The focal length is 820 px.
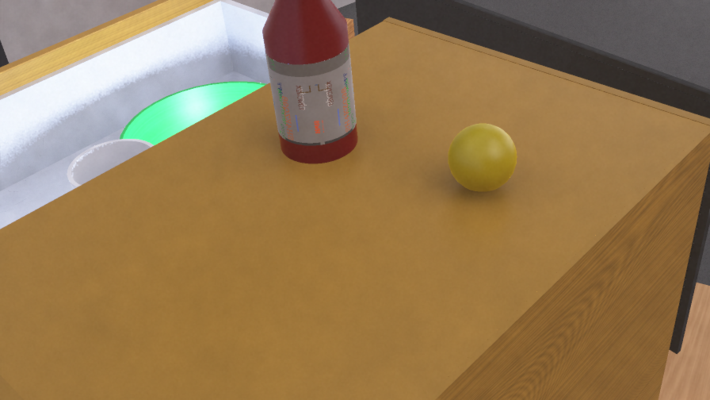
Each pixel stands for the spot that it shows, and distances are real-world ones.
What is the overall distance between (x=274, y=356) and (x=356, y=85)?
283 mm

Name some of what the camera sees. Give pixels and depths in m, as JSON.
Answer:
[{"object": "ball", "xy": [482, 157], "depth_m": 0.493}]

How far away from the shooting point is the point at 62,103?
785mm

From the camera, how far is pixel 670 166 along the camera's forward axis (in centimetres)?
52.7

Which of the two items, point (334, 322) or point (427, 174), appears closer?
point (334, 322)

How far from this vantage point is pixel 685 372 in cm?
113.4

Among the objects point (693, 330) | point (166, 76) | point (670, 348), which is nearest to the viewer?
point (166, 76)

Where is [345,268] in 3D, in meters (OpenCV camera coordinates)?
(-0.006, 0.040, 0.474)

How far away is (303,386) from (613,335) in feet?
0.84

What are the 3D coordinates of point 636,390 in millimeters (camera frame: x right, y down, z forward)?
(229, 155, 666)

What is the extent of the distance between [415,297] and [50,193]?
0.45 metres

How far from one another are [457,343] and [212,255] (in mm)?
161

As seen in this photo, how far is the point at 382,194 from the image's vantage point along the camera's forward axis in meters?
0.53

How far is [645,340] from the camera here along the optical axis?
0.63 m

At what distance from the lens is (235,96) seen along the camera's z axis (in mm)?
781

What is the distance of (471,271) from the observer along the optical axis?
0.46m

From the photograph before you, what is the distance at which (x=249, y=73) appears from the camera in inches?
35.74

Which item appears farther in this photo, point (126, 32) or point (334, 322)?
point (126, 32)
